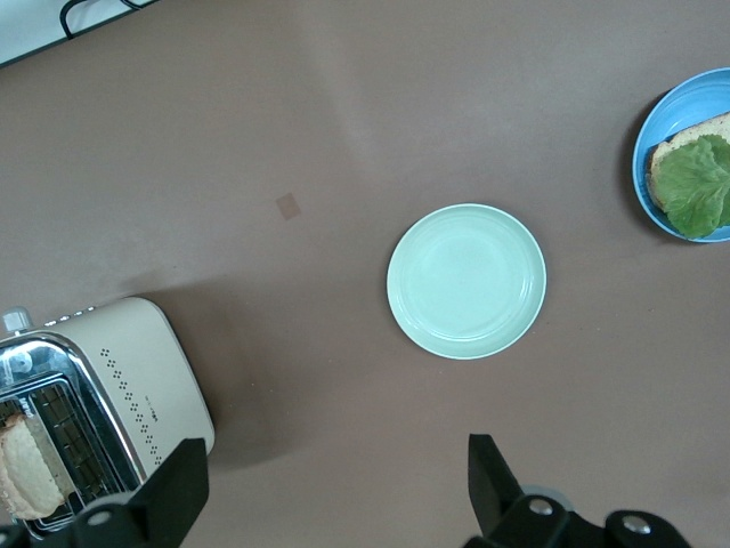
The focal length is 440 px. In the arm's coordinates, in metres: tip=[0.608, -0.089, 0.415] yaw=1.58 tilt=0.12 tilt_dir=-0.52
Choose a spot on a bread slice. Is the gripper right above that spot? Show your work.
Bread slice: pixel (31, 493)
Going straight down, the gripper lands at: (380, 264)
Error right in the image ≈ -0.330 m
Error up in the image ≈ -0.184 m
Image right, in the arm's axes = (cos(yaw), sin(yaw)) = (cos(1.58), sin(1.58)) = (-0.009, 1.000)
Image up, in the arm's axes = (-sin(yaw), cos(yaw)) = (-1.000, -0.009)
Move = error right * image right + error up * image up = -0.330 * (-0.009, 1.000) + (-0.184) * (-1.000, -0.009) = (0.187, -0.328) m
New position = tip + move = (0.608, -0.089) + (0.187, -0.328) = (0.795, -0.417) m
Distance to move = sqrt(0.187^2 + (-0.328)^2) = 0.378 m
Lined up (within 0.02 m)? 0.378 >= 0.02, so no
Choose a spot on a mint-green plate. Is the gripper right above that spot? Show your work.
Mint-green plate: pixel (468, 280)
Going straight down, the gripper lands at: (380, 264)
Error right in the image ≈ 0.113 m
Error up in the image ≈ -0.020 m
Image right, in the arm's axes = (cos(yaw), sin(yaw)) = (cos(1.58), sin(1.58)) = (-0.009, 1.000)
Image up, in the arm's axes = (-sin(yaw), cos(yaw)) = (-1.000, -0.009)
Move = error right * image right + error up * image up = 0.113 * (-0.009, 1.000) + (-0.020) * (-1.000, -0.009) = (0.019, 0.113) m
New position = tip + move = (0.608, -0.089) + (0.019, 0.113) = (0.627, 0.024) m
Distance to move = sqrt(0.019^2 + 0.113^2) = 0.115 m
Lined up (within 0.02 m)? 0.115 >= 0.02, so no
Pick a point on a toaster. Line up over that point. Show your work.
Toaster: pixel (99, 381)
Going straight down, the gripper lands at: (380, 264)
Error right in the image ≈ -0.277 m
Error up in the image ≈ -0.087 m
Image right, in the arm's axes = (cos(yaw), sin(yaw)) = (cos(1.58), sin(1.58)) = (-0.009, 1.000)
Image up, in the arm's axes = (-sin(yaw), cos(yaw)) = (-1.000, -0.009)
Move = error right * image right + error up * image up = -0.277 * (-0.009, 1.000) + (-0.087) * (-1.000, -0.009) = (0.089, -0.276) m
New position = tip + move = (0.608, -0.089) + (0.089, -0.276) = (0.697, -0.365) m
Distance to move = sqrt(0.089^2 + (-0.276)^2) = 0.290 m
Lined up before moving (within 0.02 m)? 0.290 >= 0.02, so no
